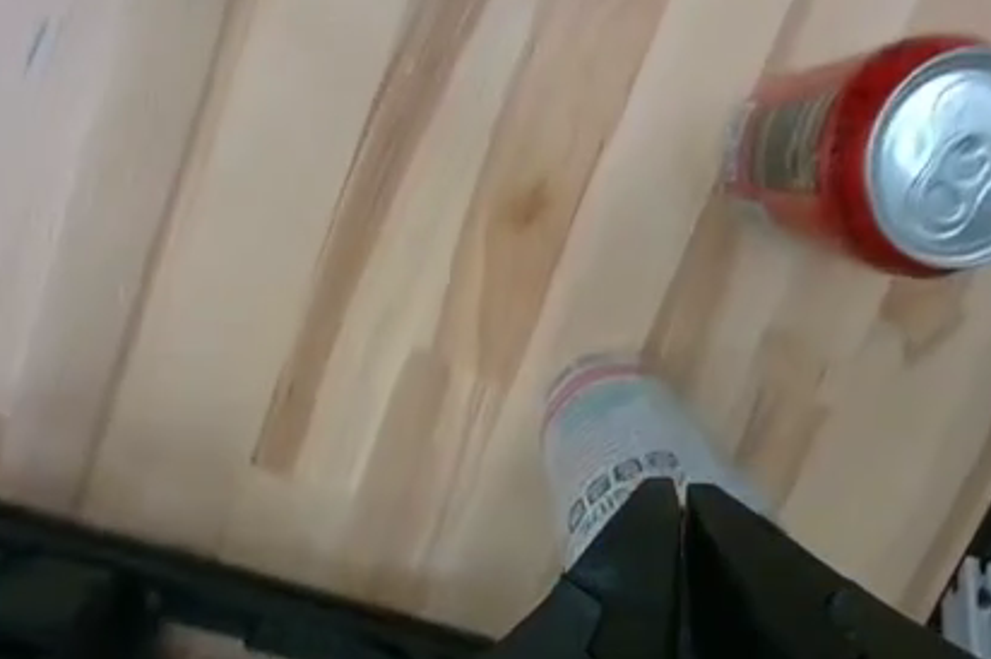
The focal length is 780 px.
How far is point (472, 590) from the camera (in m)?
0.342
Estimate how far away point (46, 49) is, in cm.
26.4
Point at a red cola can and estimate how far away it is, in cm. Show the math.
Position in the image: (900, 143)
Opposite edges: (855, 255), (945, 37)
Apparent size = √((945 - 855)² + (255 - 37)²) = 236 px
Physical size ≈ 5.7 cm
Depth = focal length · physical size / apparent size = 780 · 5.7 / 236 = 18.8 cm
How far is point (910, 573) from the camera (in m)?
0.374
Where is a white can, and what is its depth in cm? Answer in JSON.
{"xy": [621, 438], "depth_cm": 21.6}
